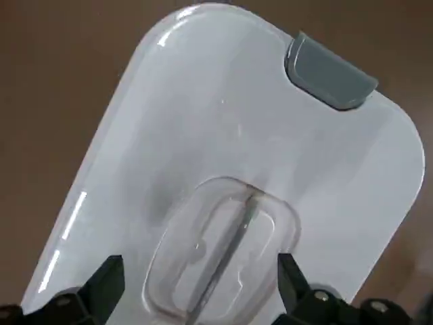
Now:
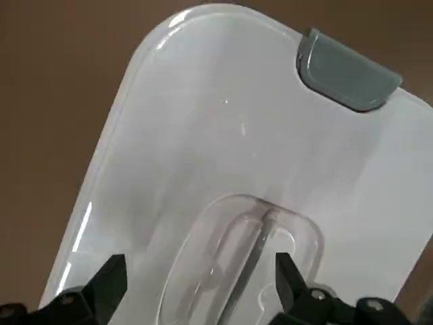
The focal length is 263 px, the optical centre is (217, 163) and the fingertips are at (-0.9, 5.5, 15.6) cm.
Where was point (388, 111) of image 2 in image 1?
[365, 112]
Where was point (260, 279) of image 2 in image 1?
[240, 258]
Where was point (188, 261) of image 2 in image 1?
[175, 236]
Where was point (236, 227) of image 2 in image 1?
[221, 207]
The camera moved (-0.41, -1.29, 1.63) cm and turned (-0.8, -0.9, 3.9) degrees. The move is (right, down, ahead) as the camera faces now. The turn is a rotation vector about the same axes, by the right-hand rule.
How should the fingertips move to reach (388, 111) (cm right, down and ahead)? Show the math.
In image 1: (365, 112)
Lens distortion: small
Corrected for the turn = (365, 112) rotated by (0.8, 0.9, -3.9) degrees = (367, 97)
Shift in x = 367 - 388 = -21 px
Pixels from centre = 367 - 217 = 150 px
Depth = (focal length · move right - pixels from centre · move ahead) / shift = (263 · (-0.41) - 150 · 1.63) / (-21) = (-107.83 - 244.5) / (-21) = -352.33 / (-21) = 16.8 cm
Right of the camera ≈ 11.1 cm
Down from the camera ≈ -3.4 cm
Offset = (right, down, depth) - fingertips = (11.1, -3.4, 16.8) - (-0.9, 5.5, 15.6) = (12.0, -8.9, 1.2) cm
Is that point where the fingertips would close? no
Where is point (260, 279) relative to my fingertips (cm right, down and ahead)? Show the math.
In image 1: (240, 258)
Lens distortion: small
Corrected for the turn = (240, 258) rotated by (0.8, 0.9, -3.9) degrees = (250, 252)
Shift in y = 252 - 279 = -27 px
Pixels from centre = 252 - 163 = 89 px
Depth = (focal length · move down - pixels from centre · move ahead) / shift = (263 · (-1.29) - 89 · 1.63) / (-27) = (-339.27 - 145.07) / (-27) = -484.34 / (-27) = 17.9 cm
Right of the camera = (x - centre x) · depth / focal length = (260 - 217) · 17.9 / 263 = 2.9 cm
Down from the camera = (y - centre y) · depth / focal length = (279 - 163) · 17.9 / 263 = 7.9 cm
Offset = (right, down, depth) - fingertips = (2.9, 7.9, 17.9) - (-0.9, 5.5, 15.6) = (3.8, 2.4, 2.3) cm
Is that point where the fingertips would close? no
